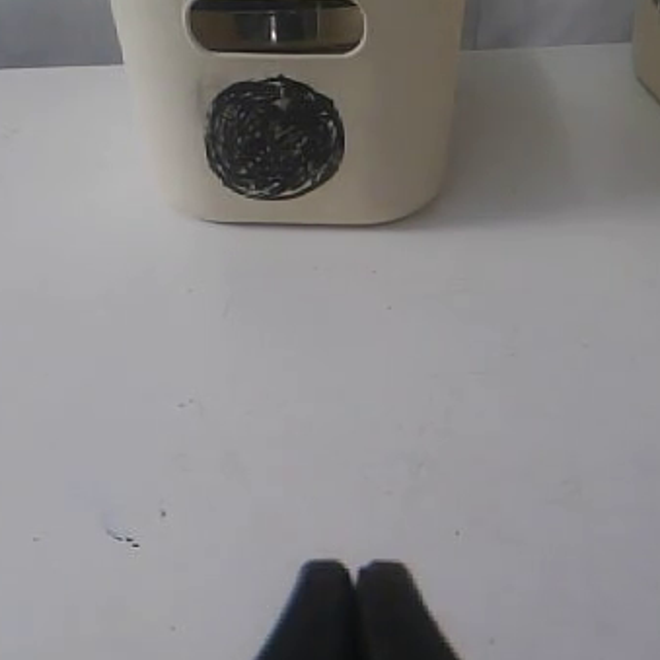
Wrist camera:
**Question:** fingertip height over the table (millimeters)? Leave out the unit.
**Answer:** 147

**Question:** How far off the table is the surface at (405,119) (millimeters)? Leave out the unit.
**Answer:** 61

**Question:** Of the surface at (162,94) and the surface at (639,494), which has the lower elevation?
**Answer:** surface at (639,494)

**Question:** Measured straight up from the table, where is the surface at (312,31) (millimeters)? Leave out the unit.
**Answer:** 101

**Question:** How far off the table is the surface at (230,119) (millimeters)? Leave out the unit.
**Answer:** 63

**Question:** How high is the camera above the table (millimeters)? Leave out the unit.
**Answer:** 245

